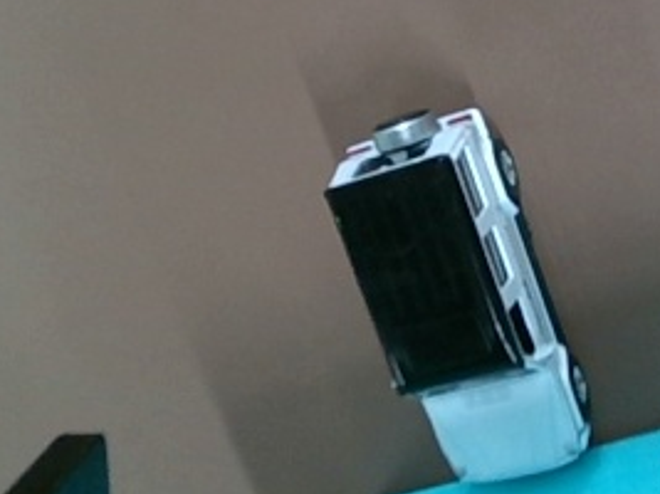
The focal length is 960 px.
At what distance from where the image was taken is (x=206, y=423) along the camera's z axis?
0.371 metres

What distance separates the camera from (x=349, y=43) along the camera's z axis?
0.311 meters

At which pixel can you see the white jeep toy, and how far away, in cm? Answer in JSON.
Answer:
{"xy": [461, 295], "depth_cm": 27.5}

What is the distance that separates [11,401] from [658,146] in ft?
0.860

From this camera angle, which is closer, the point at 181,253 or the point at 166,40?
the point at 166,40

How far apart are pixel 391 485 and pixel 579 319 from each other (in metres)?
0.093

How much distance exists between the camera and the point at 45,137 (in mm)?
357

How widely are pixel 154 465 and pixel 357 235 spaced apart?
15.1cm

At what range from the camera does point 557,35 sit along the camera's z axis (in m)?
0.289

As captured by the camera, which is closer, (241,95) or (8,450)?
(241,95)

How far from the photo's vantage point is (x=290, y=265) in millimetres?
341

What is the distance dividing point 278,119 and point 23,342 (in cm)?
13.7

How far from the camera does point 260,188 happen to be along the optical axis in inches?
13.23

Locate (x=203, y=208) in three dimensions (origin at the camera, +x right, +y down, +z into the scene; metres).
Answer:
(-0.043, -0.014, 0.345)

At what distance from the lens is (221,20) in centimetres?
32.3

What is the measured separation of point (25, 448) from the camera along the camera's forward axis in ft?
1.311

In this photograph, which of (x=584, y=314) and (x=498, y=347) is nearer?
(x=498, y=347)

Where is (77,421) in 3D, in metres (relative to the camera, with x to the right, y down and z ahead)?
(-0.093, 0.064, 0.388)
